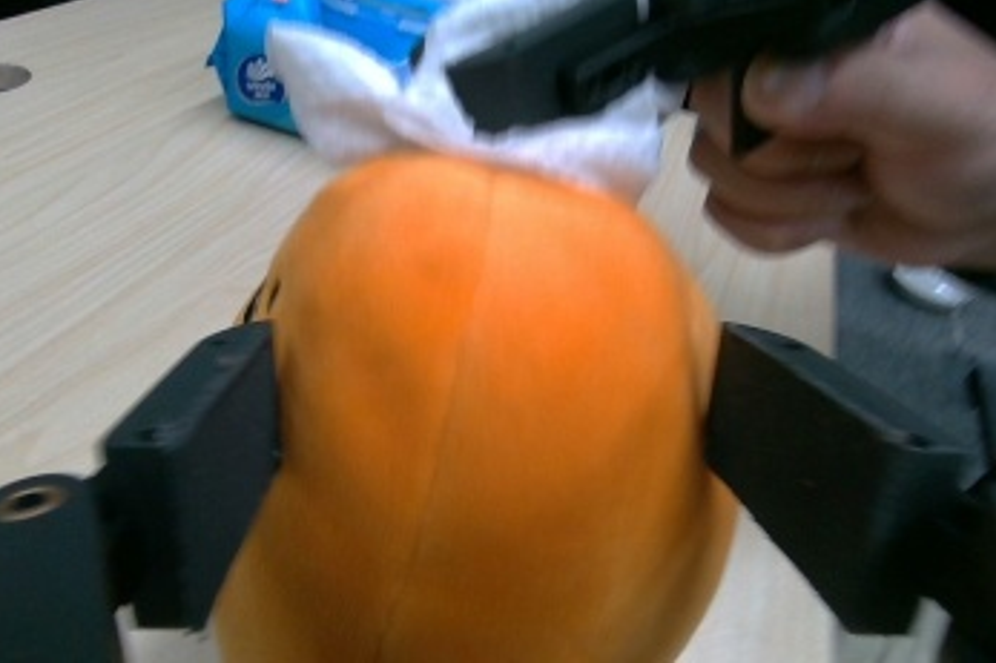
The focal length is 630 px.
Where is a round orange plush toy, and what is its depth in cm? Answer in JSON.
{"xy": [495, 520], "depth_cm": 8.3}
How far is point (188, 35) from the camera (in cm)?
47.7
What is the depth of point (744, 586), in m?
0.194
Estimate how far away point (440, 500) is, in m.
0.084
